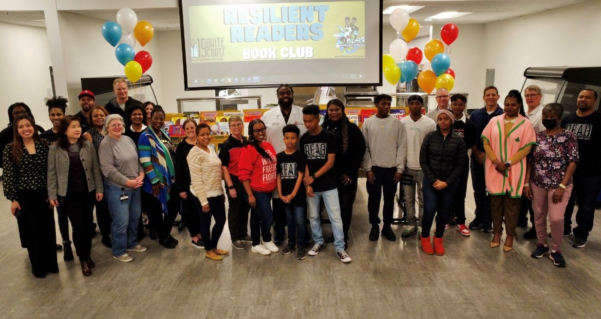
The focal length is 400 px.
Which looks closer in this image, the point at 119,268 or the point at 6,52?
the point at 119,268

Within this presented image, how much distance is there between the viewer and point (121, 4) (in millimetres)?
6113

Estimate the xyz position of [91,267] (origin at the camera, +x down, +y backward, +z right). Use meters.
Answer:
(0.98, -3.61, -1.89)

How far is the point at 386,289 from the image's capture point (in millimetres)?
3141

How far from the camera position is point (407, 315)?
2789 mm

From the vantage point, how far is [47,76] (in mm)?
8930

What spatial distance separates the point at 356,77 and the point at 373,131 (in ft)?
6.33

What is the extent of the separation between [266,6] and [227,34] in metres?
0.66

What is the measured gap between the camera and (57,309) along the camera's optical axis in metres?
2.95

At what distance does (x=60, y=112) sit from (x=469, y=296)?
399 centimetres

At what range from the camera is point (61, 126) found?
3254 mm

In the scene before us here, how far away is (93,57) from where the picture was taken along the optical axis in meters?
7.24

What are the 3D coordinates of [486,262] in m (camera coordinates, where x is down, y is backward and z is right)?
(0.92, -3.58, 1.67)

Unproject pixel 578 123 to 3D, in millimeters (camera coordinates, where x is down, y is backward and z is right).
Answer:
(-339, -3787, 2633)

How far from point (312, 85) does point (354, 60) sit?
675 millimetres

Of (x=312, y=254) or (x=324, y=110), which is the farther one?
(x=324, y=110)

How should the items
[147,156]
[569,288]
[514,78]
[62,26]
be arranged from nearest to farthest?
[569,288] < [147,156] < [62,26] < [514,78]

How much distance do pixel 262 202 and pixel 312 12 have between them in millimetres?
3088

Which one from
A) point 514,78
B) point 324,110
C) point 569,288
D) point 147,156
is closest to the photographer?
point 569,288

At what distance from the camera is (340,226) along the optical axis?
12.3ft

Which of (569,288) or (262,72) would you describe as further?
(262,72)

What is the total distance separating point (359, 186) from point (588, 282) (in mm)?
3630

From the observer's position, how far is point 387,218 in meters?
4.17
